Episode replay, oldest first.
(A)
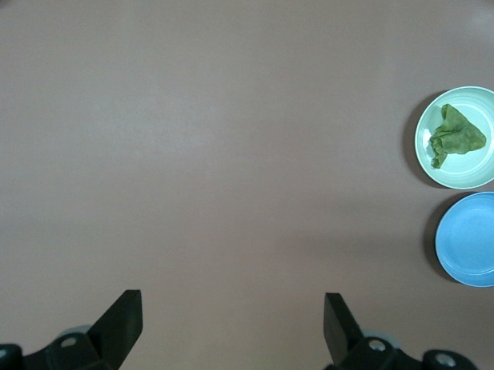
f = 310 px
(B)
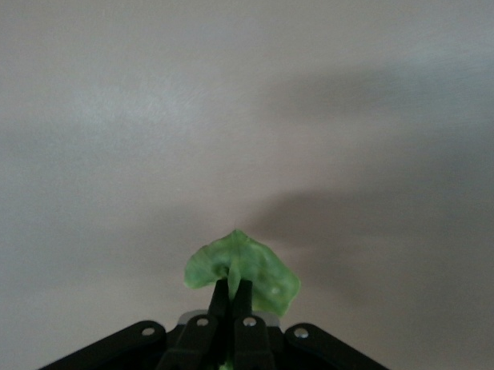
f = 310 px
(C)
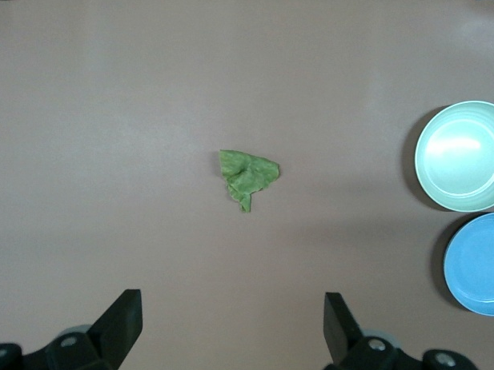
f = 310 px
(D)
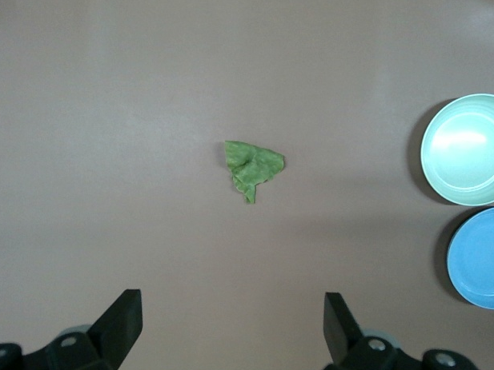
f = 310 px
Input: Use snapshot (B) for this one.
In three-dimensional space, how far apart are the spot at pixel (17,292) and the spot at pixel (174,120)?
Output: Between the spot at pixel (17,292) and the spot at pixel (174,120), the distance is 233 millimetres.
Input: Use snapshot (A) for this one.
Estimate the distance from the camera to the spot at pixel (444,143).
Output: The estimated depth of the spot at pixel (444,143) from the camera is 595 millimetres.
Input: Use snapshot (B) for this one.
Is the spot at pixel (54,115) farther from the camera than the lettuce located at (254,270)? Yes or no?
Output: Yes.
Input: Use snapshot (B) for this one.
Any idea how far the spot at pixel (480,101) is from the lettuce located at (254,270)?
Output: The segment joining the spot at pixel (480,101) and the lettuce located at (254,270) has a length of 216 millimetres.
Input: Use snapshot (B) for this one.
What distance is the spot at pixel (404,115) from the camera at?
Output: The estimated depth of the spot at pixel (404,115) from the camera is 236 millimetres.
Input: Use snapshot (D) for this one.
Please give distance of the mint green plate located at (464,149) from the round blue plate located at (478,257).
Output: The direct distance between the mint green plate located at (464,149) and the round blue plate located at (478,257) works out to 208 millimetres.
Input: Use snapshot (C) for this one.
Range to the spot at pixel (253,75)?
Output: As far as I can tell, the spot at pixel (253,75) is 567 millimetres from the camera.
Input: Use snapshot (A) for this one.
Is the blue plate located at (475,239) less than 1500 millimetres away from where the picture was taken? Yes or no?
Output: Yes.
